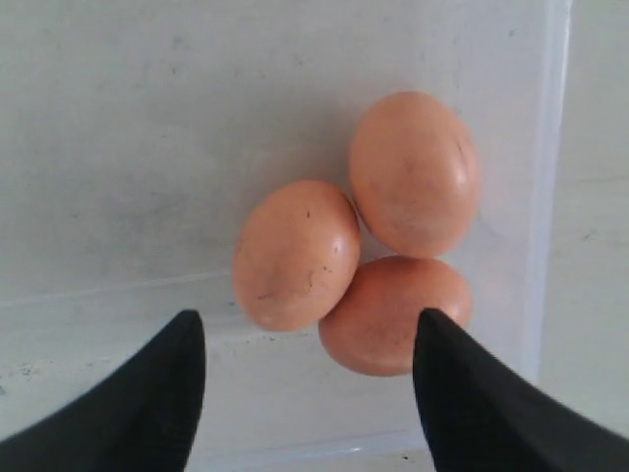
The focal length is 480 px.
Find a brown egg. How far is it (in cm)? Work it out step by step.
Position in the image: (368, 333)
Edges: (335, 360), (448, 266)
Span in the image = √((448 − 335)² + (360 − 266)²) = 147 px
Real span ≈ 5.3 cm
Distance = focal length × real span ÷ span in the image = 480 × 5.3 ÷ 147 = 17.3 cm
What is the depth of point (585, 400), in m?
0.245
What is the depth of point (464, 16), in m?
0.169
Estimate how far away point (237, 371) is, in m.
0.227
